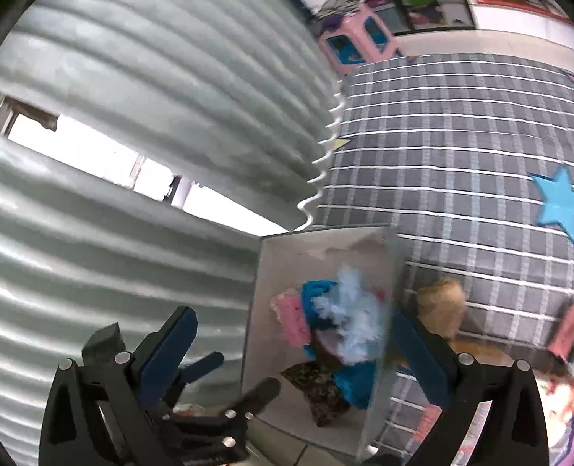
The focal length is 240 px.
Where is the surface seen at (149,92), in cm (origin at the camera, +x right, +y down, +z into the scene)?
(-43.2, -44.5, 55.0)

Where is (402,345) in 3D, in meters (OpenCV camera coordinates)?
(0.054, 0.053, 0.092)

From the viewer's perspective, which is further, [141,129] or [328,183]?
[141,129]

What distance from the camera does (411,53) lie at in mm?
362

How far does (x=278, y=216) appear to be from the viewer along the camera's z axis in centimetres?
106.0

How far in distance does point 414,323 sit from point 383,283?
236 millimetres

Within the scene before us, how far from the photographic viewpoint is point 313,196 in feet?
3.77

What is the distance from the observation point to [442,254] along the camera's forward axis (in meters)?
0.27

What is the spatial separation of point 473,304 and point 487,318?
3.0 cm

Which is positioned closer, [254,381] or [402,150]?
[254,381]

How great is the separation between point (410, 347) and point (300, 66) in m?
1.26

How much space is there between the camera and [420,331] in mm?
82

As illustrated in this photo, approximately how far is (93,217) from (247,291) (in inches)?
26.52

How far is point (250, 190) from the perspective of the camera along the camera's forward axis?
88.8 cm

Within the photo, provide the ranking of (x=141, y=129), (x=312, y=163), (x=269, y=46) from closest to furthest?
(x=141, y=129), (x=269, y=46), (x=312, y=163)

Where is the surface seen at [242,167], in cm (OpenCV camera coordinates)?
(-17.1, -25.5, 87.9)

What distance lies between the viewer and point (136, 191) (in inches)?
21.90

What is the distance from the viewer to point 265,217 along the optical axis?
1.04 m

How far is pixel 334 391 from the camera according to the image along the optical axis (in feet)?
0.85

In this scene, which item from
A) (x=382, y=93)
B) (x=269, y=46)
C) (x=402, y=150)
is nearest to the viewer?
(x=402, y=150)

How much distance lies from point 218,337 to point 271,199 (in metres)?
0.62

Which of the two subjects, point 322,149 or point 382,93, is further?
point 322,149

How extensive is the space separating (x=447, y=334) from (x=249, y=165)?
2.776ft
